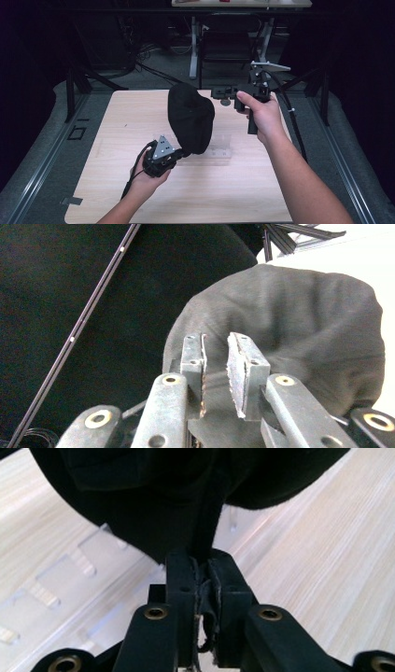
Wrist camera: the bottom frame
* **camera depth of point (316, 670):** 57 mm
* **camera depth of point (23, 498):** 344 mm
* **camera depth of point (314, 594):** 253 mm
